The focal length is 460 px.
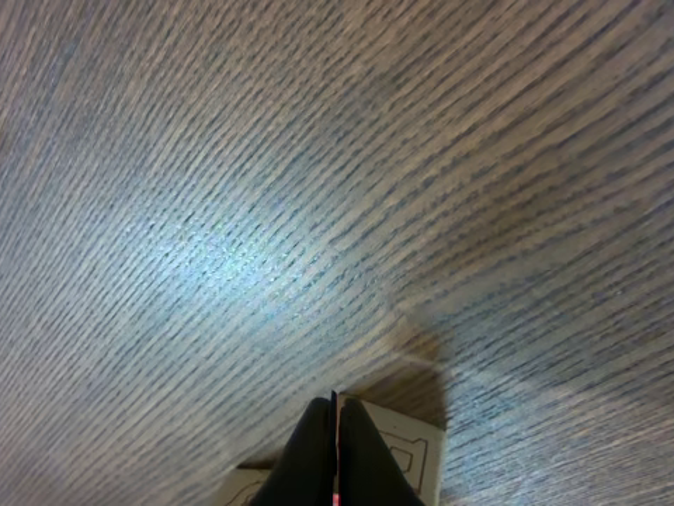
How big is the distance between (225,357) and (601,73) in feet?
0.37

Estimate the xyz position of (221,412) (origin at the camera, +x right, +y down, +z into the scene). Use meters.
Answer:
(-0.036, 0.049, 0.141)

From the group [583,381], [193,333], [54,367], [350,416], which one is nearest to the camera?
[350,416]

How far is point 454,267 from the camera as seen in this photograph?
0.332 feet

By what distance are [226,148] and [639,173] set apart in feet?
0.28

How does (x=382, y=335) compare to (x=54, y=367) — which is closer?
(x=382, y=335)

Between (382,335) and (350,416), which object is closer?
(350,416)

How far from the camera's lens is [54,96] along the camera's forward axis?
0.389 ft

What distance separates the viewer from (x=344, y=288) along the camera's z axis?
112mm

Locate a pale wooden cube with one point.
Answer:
(405, 450)

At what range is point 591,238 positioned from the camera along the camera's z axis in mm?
90

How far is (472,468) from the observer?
11.9cm

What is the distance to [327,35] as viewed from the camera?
9.2cm

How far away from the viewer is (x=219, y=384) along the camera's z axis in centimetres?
13.7

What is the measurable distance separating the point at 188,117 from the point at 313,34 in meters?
0.04

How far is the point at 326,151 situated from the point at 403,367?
5.6cm

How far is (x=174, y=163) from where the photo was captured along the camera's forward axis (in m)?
0.11

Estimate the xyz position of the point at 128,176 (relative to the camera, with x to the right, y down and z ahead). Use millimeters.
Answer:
(-55, -20, 120)
